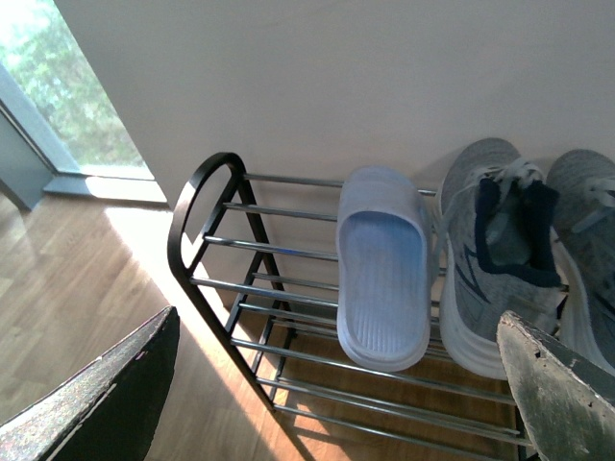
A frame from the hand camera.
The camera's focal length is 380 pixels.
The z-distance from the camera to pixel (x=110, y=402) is 6.9 centimeters.
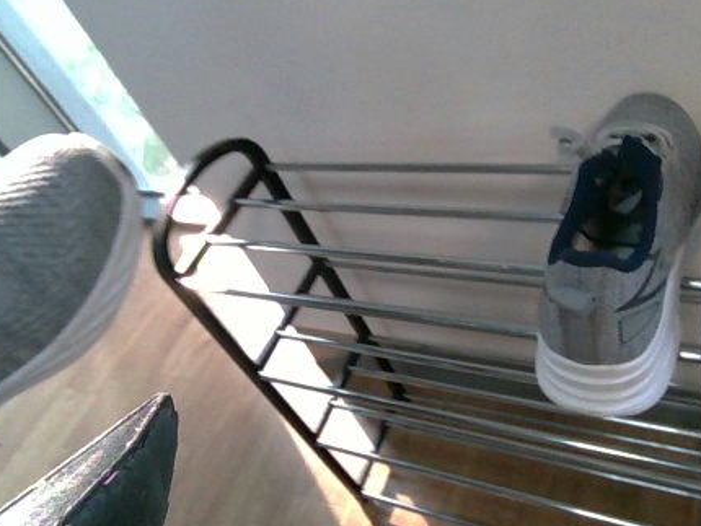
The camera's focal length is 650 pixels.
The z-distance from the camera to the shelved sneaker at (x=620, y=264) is 32.8 centimeters.
